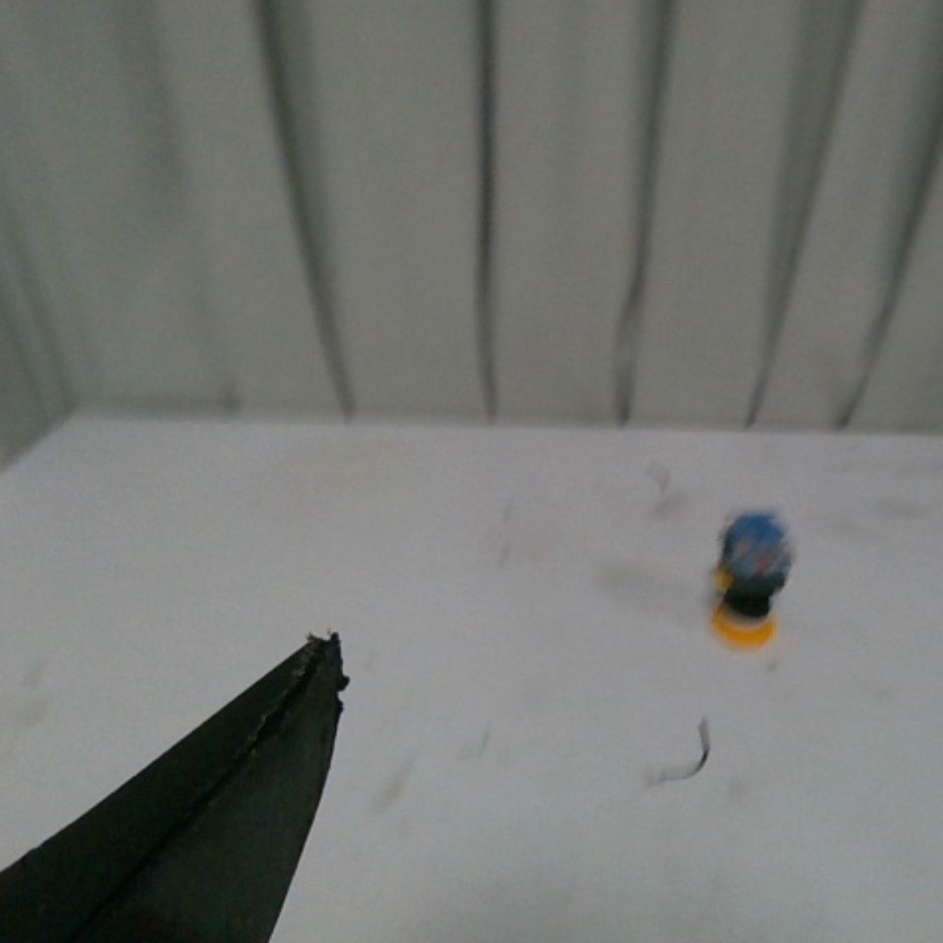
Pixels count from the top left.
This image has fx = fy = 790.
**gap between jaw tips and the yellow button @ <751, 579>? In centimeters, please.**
34.8 cm.

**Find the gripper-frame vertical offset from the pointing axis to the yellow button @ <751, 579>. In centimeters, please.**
19.7 cm down.

